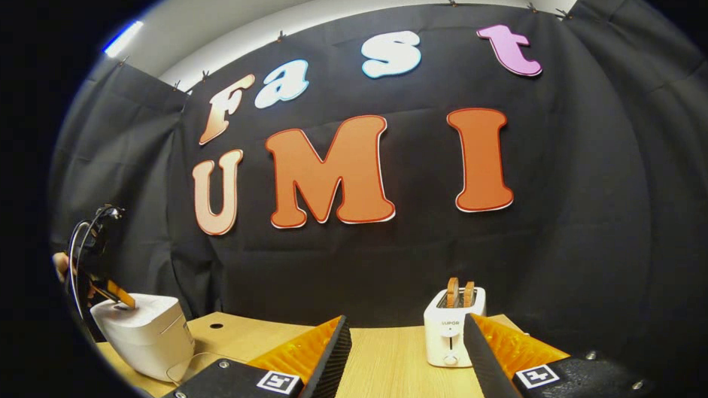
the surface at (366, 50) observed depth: 68 cm
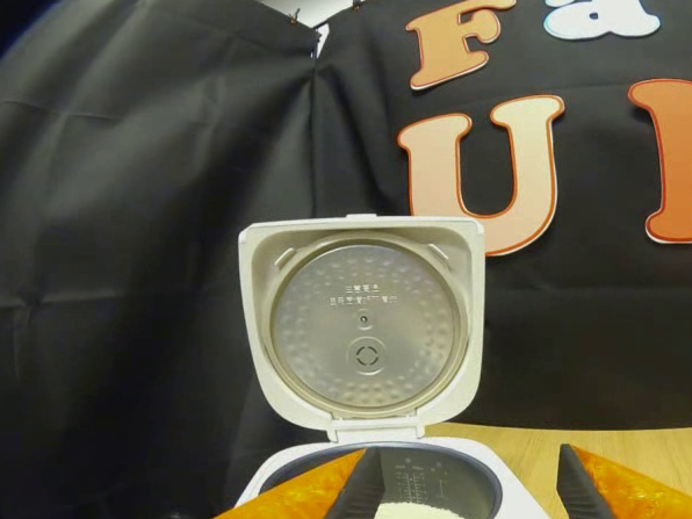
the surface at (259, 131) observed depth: 96 cm
